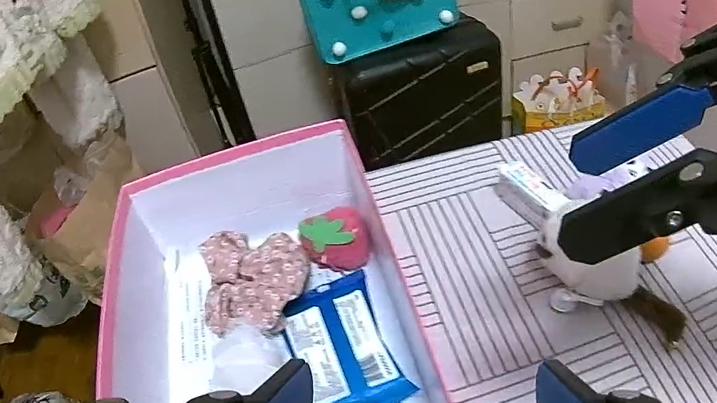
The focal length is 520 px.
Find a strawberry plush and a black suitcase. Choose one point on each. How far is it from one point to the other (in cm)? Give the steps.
Strawberry plush: pixel (338, 237), depth ≈ 43.4 cm
Black suitcase: pixel (421, 99), depth ≈ 102.7 cm
Gap in the image plane ≈ 30.5 cm
Depth gap = 102.7 − 43.4 = 59.3 cm
Total distance = √(gap in the image plane² + depth gap²) = √(30.5² + 59.3²) = 66.7 cm
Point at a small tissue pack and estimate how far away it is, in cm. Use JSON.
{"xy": [528, 192], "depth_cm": 45.1}
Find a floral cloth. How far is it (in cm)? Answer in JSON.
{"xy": [255, 282], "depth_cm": 38.0}
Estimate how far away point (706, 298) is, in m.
0.404
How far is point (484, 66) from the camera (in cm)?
103.6
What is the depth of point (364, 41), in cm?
95.2
